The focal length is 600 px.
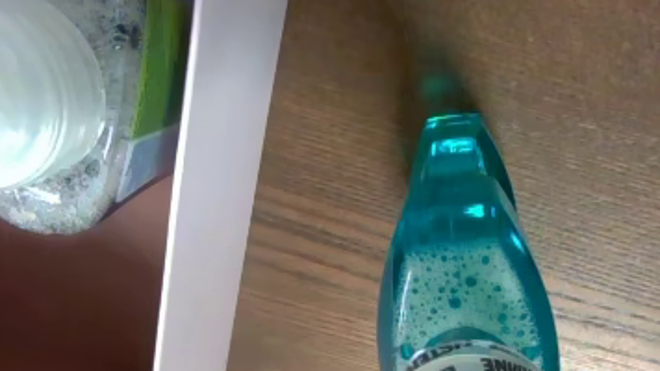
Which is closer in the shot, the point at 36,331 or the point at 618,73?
the point at 618,73

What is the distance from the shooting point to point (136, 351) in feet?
0.953

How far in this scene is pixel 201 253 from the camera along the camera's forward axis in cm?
20.1

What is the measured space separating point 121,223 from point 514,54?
0.183m

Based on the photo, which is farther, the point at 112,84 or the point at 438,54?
the point at 438,54

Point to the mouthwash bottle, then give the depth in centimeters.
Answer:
(462, 310), 12.0 centimeters

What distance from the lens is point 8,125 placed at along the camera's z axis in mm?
125

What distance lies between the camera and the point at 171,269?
0.174 meters

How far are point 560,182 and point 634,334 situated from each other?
3.09 inches

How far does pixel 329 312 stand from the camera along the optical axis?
27.2 centimetres

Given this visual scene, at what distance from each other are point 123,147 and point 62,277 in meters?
0.156

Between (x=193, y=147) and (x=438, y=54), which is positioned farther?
(x=438, y=54)

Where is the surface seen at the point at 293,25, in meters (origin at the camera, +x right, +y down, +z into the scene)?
(-0.013, -0.063, 0.242)

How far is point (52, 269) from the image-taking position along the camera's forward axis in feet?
0.945

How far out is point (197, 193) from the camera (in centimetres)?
18.2

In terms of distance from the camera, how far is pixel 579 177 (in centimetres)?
23.7

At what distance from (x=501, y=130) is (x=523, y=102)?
1.4 cm

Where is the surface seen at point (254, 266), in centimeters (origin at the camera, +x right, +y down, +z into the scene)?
(-3.2, 3.6, 27.2)
